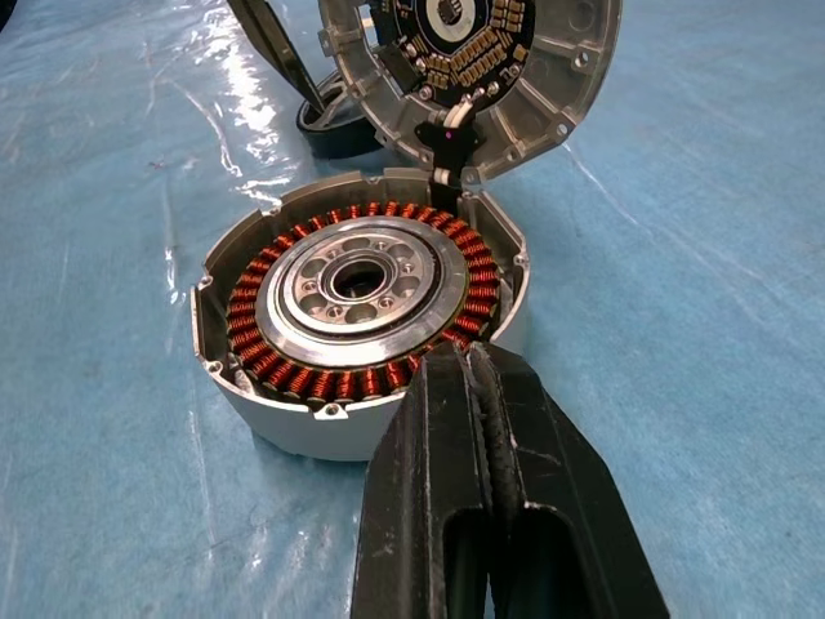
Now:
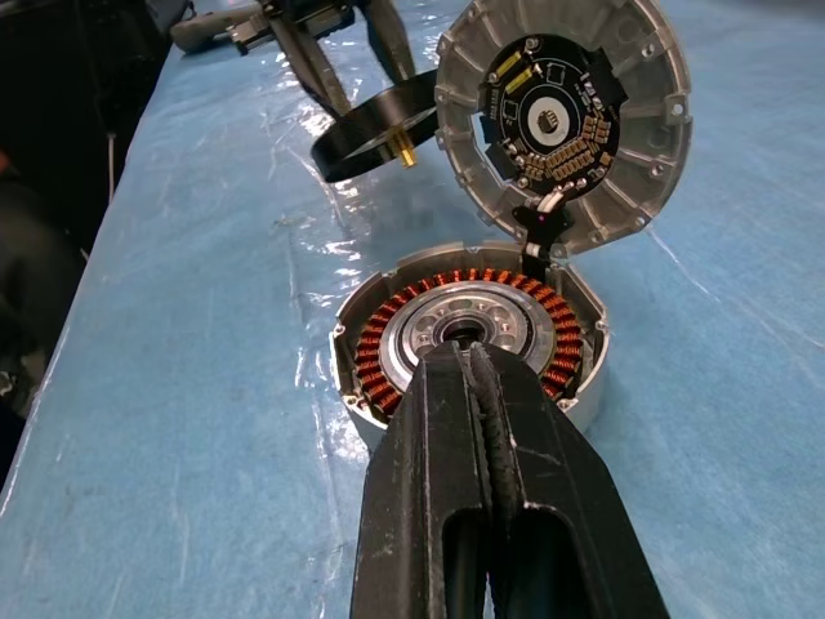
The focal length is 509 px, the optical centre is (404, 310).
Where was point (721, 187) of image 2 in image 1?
[648, 113]
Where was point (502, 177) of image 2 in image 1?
[400, 87]
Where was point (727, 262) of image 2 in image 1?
[657, 191]
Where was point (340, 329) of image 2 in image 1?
[208, 280]
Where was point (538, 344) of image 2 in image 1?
[446, 286]
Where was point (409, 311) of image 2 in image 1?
[294, 255]
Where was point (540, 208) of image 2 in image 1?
[447, 123]
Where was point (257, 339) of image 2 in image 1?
[120, 301]
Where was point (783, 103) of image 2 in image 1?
[708, 26]
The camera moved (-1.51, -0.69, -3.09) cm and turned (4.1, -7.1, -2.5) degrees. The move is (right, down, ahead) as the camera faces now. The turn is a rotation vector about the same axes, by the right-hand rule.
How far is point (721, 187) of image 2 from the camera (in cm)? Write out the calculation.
Match in image 1: (648, 113)
Lens distortion: small
Corrected for the turn = (648, 113) rotated by (-4.1, 7.1, 2.5) degrees = (732, 154)
Disparity in y = 154 − 187 = -33 px
Pixels from centre = 154 − 310 = -156 px
Depth = (focal length × move down − pixels from centre × move ahead) / disparity = (509 × (-0.69) − (-156) × (-3.09)) / (-33) = (-351.21 − 482.04) / (-33) = -833.25 / (-33) = 25.2 cm
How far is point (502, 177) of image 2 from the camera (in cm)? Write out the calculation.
Match in image 1: (400, 87)
Lens distortion: small
Corrected for the turn = (400, 87) rotated by (-4.1, 7.1, 2.5) degrees = (471, 129)
Disparity in y = 129 − 177 = -48 px
Pixels from centre = 129 − 310 = -181 px
Depth = (focal length × move down − pixels from centre × move ahead) / disparity = (509 × (-0.69) − (-181) × (-3.09)) / (-48) = (-351.21 − 559.29) / (-48) = -910.5 / (-48) = 19.0 cm
